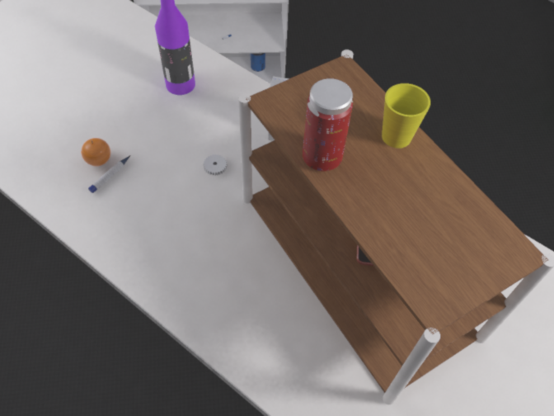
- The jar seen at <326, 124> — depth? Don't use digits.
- eighty-three centimetres
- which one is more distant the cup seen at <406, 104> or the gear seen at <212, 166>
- the gear
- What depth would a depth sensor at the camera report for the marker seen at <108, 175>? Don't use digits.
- one hundred thirty centimetres
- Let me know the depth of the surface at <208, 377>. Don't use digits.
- two hundred one centimetres
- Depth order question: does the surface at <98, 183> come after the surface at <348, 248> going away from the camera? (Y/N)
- Y
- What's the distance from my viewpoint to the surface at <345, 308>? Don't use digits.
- one hundred fourteen centimetres
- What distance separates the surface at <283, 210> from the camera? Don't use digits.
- one hundred twenty-six centimetres
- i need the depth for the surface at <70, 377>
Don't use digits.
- two hundred centimetres
